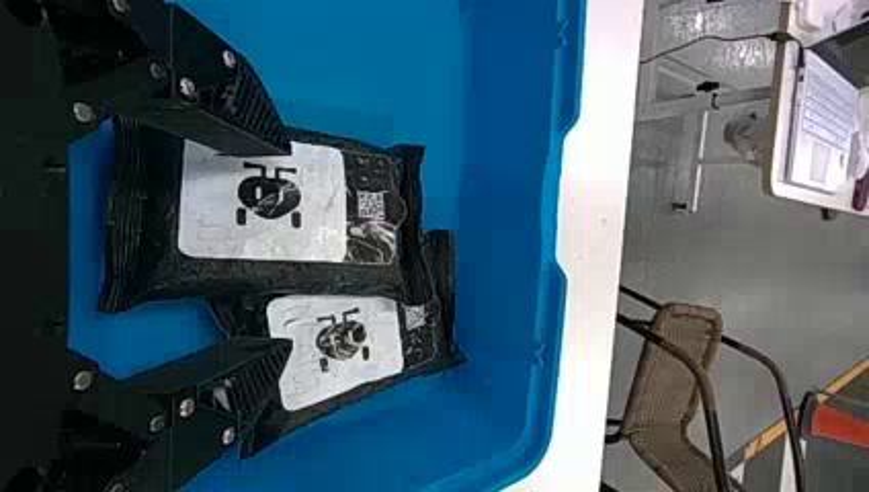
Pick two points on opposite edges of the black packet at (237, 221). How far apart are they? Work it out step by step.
True size ≈ 12.2 cm
Edges: (110, 214), (403, 232)
Size in pixels = √((403 − 110)² + (232 − 214)²) = 294 px
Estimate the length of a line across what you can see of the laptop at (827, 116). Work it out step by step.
True size ≈ 31.3 cm
Edges: (819, 190), (838, 33)
Size in pixels = √((838 − 819)² + (190 − 33)²) = 158 px
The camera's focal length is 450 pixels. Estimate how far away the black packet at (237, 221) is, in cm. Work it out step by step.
Distance = focal length × true size ÷ size in pixels = 450 × 12.2 ÷ 294 = 18.7 cm
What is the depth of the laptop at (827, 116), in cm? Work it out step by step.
Distance = focal length × true size ÷ size in pixels = 450 × 31.3 ÷ 158 = 89.1 cm
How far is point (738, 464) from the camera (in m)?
2.839
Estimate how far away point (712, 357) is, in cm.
137.7
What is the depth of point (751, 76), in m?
2.379
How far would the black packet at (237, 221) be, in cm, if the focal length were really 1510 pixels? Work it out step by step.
Distance = focal length × true size ÷ size in pixels = 1510 × 12.2 ÷ 294 = 62.7 cm
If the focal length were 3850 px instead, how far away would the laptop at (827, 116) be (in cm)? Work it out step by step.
Distance = focal length × true size ÷ size in pixels = 3850 × 31.3 ÷ 158 = 762.7 cm
